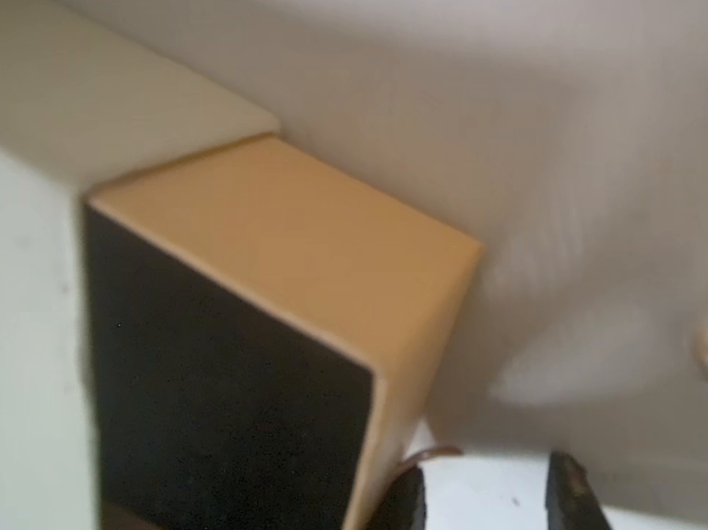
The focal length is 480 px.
Of the spot at pixel x=511, y=294 and the spot at pixel x=644, y=87, the more remote from the camera is the spot at pixel x=511, y=294.
Of the spot at pixel x=354, y=252 and the spot at pixel x=122, y=10, the more remote from the camera is the spot at pixel x=122, y=10.
In the real scene, the spot at pixel x=122, y=10 and the spot at pixel x=582, y=153 are separated by 3.2in, point to point.
The camera sees the spot at pixel x=489, y=295 at a depth of 3.2in.
The depth of the spot at pixel x=582, y=153 is 2.5in.
